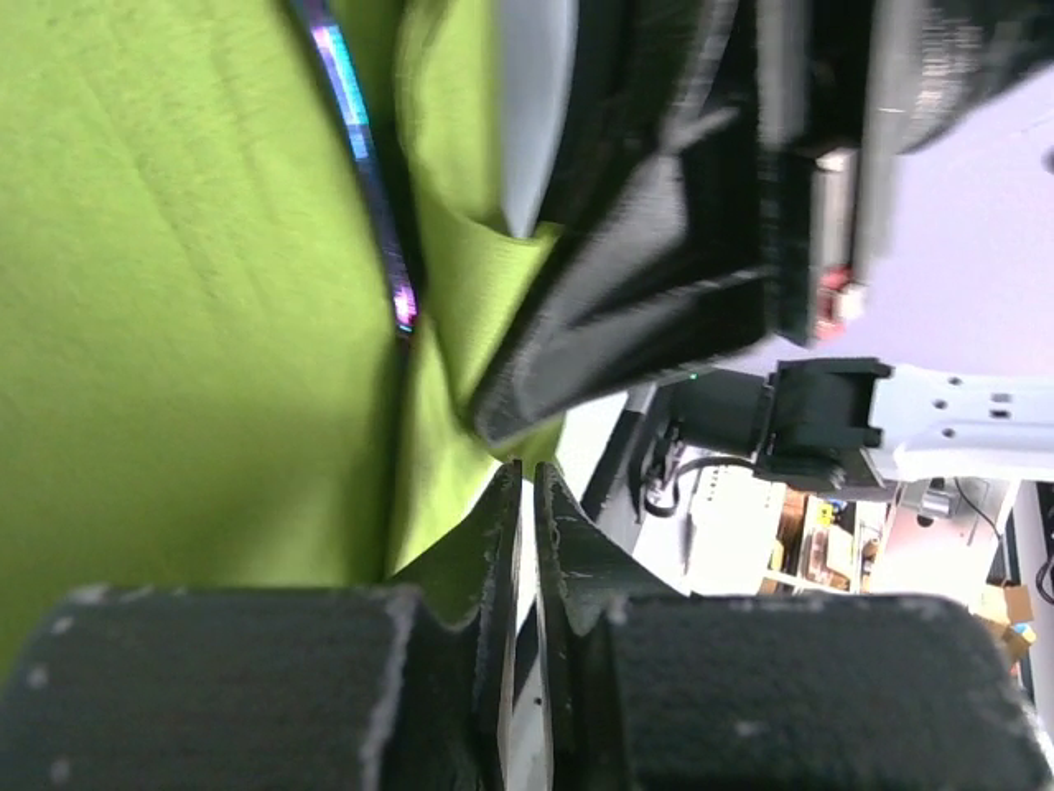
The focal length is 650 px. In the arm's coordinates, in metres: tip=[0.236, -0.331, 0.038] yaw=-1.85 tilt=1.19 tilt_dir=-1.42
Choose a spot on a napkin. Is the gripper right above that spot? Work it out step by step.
Napkin: at (181, 297)
Where the gripper would land: (433, 454)
Offset right in the image ≈ -0.053 m
Offset up in the image ≈ 0.055 m
Image right, in the arm's axes = (cos(yaw), sin(yaw)) = (cos(-1.85), sin(-1.85)) = (-0.276, -0.961)
Image up, in the arm's axes = (-sin(yaw), cos(yaw)) = (0.961, -0.276)
Move = offset right × image right + offset up × image up = -0.053 × (-0.276, -0.961) + 0.055 × (0.961, -0.276) = (0.067, 0.036) m
Goal = tip + move = (0.236, -0.331) + (0.067, 0.036) = (0.303, -0.295) m
Distance to move = √(0.067² + 0.036²) = 0.076 m
Lined up (within 0.02 m)? 0.076 ≥ 0.02, so no
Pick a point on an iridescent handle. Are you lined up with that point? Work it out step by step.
Iridescent handle: at (371, 187)
Where the gripper would land: (433, 454)
Offset right in the image ≈ -0.011 m
Offset up in the image ≈ 0.064 m
Image right, in the arm's axes = (cos(yaw), sin(yaw)) = (cos(-1.85), sin(-1.85)) = (-0.276, -0.961)
Image up, in the arm's axes = (-sin(yaw), cos(yaw)) = (0.961, -0.276)
Move = offset right × image right + offset up × image up = -0.011 × (-0.276, -0.961) + 0.064 × (0.961, -0.276) = (0.065, -0.007) m
Goal = tip + move = (0.236, -0.331) + (0.065, -0.007) = (0.301, -0.338) m
Distance to move = √(0.065² + (-0.007)²) = 0.065 m
Lined up (within 0.02 m)? 0.065 ≥ 0.02, so no
